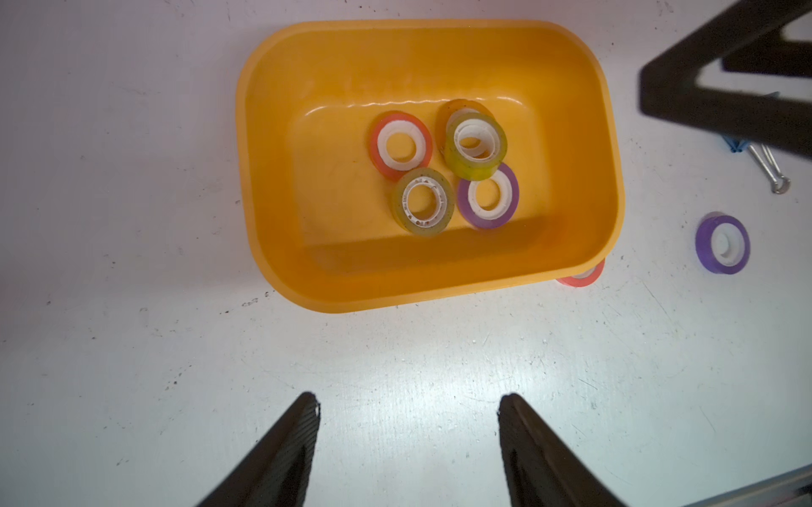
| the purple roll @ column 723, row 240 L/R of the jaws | Right. |
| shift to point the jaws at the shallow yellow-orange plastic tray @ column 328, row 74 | Left by 6 centimeters, then up by 10 centimeters. |
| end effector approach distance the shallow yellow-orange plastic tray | 18 centimeters. |
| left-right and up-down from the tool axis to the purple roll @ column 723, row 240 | Right by 31 centimeters, then down by 3 centimeters. |
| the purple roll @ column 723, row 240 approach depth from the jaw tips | 19 centimeters. |
